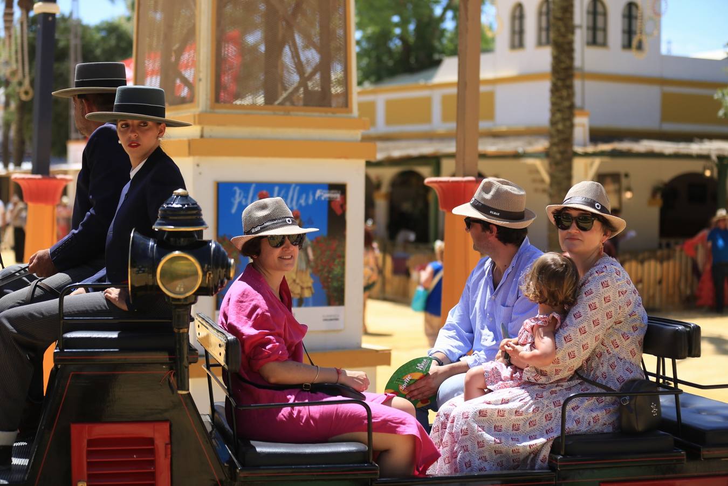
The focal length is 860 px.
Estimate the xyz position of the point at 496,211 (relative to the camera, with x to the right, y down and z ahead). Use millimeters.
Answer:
(671, -159, 4332)

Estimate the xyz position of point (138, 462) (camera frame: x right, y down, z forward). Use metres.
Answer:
(-0.87, 0.84, 3.30)

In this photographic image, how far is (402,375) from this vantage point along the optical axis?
4305 millimetres

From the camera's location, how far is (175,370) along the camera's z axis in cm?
328

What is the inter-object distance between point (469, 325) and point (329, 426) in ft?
4.62

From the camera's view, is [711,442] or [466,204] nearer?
[711,442]

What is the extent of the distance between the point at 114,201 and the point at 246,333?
0.99m

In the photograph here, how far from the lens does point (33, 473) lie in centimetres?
319

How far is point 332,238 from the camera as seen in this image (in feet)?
20.9

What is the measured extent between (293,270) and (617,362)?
306 centimetres

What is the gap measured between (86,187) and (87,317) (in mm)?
882

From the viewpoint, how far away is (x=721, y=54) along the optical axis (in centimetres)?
2577

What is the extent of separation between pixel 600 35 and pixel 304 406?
1933 cm

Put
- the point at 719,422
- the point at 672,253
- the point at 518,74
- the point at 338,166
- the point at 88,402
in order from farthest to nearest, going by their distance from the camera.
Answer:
the point at 518,74, the point at 672,253, the point at 338,166, the point at 719,422, the point at 88,402

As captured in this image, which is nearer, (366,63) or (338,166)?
(338,166)

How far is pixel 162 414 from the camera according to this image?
3.29 metres

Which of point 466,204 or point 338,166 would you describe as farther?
point 338,166

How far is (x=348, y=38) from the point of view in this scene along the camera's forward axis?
6.33 m

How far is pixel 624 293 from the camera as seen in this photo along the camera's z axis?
3768 mm

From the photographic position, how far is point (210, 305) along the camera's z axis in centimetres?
600

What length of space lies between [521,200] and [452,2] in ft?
98.2

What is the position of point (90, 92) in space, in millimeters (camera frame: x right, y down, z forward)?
(-1317, -724, 4137)

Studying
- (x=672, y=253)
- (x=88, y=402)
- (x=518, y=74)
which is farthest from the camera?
(x=518, y=74)
